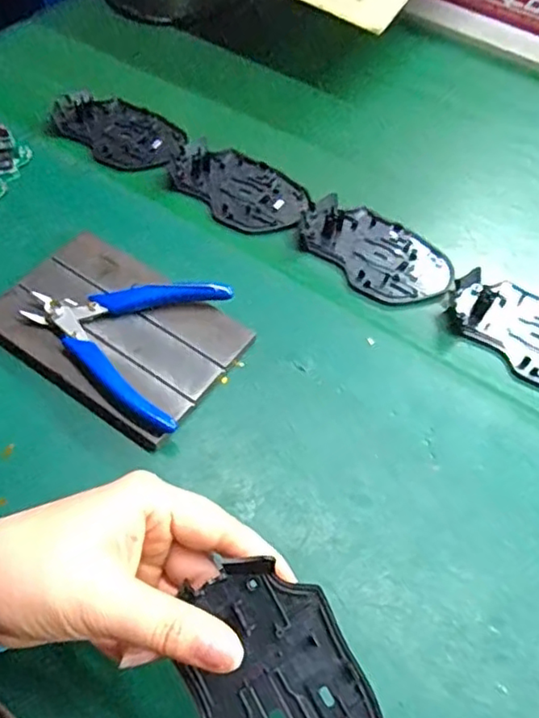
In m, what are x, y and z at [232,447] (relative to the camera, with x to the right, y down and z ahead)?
(-0.022, 0.051, 0.356)

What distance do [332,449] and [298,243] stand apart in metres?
0.175

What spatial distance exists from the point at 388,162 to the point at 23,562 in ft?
1.403

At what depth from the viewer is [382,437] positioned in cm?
36.8

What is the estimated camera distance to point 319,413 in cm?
37.4

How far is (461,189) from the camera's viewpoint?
1.684 ft

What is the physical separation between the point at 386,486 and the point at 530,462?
0.294ft

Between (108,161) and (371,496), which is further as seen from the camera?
(108,161)

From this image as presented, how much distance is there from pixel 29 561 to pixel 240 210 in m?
0.320

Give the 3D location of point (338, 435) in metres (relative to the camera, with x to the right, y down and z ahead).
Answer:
(0.041, 0.045, 0.366)

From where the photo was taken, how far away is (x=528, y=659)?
0.307 meters

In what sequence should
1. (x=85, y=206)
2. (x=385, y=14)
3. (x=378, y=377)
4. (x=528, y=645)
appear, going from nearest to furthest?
(x=528, y=645), (x=378, y=377), (x=85, y=206), (x=385, y=14)

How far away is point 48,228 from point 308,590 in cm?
31.4

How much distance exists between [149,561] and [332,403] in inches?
6.35

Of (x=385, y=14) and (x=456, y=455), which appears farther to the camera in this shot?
(x=385, y=14)

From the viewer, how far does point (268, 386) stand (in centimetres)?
38.2

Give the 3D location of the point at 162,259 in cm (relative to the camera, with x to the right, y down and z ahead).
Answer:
(-7.5, -7.0, 43.1)

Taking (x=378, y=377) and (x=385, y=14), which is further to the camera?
(x=385, y=14)

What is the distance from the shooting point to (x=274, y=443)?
36.1 cm

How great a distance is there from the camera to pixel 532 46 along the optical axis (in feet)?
2.128

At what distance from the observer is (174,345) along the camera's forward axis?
381mm

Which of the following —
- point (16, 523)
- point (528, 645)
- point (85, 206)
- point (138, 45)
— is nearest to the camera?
point (16, 523)

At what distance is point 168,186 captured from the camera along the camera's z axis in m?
0.486
